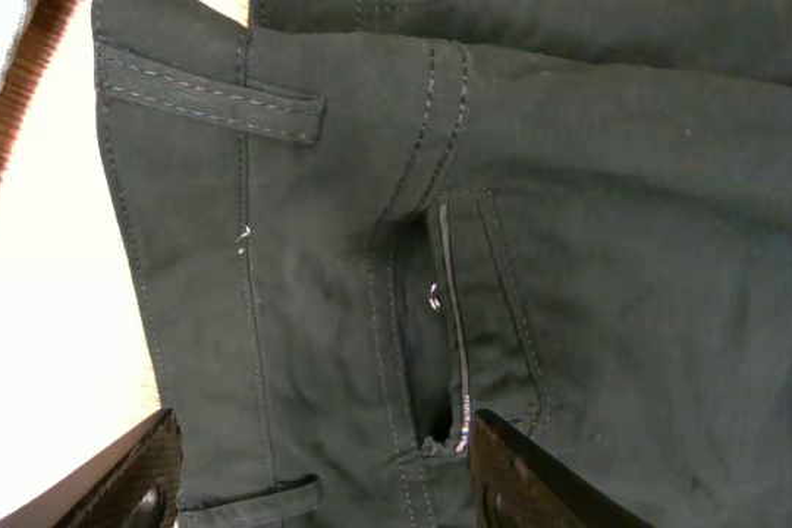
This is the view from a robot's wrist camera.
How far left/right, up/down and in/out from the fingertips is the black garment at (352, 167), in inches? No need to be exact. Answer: 0 right; 2 up; 2 forward
